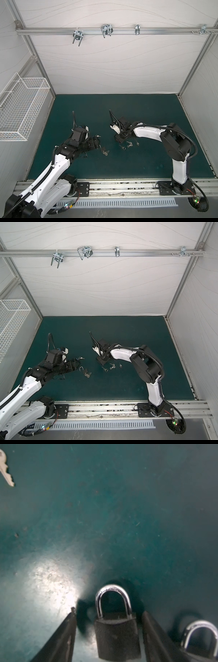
Input: Fingertips to the small dark padlock at (x=117, y=634), what's the distance in cm?
Output: Estimated at 1.2 centimetres.
